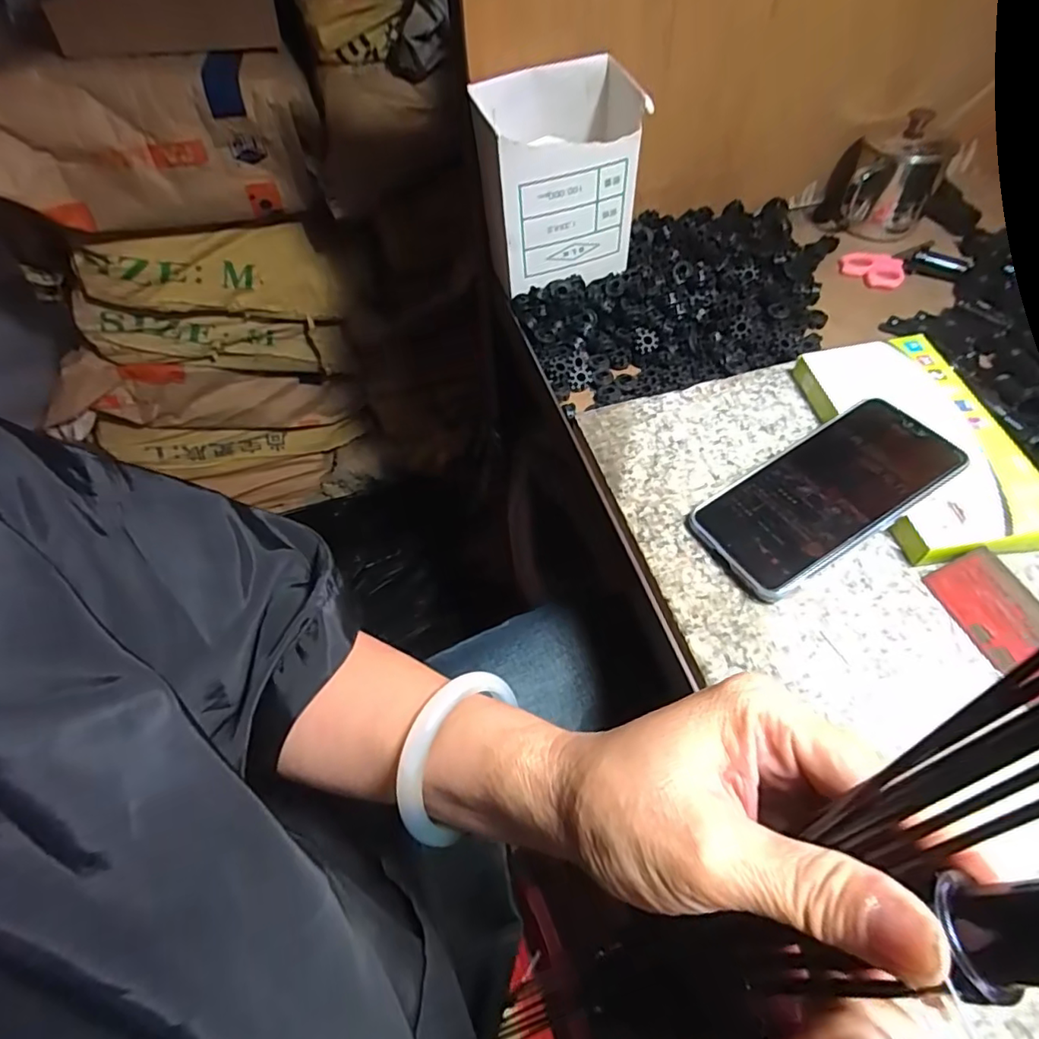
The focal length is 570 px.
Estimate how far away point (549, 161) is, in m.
0.43
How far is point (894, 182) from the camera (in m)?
0.53
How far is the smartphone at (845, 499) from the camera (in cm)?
35.1
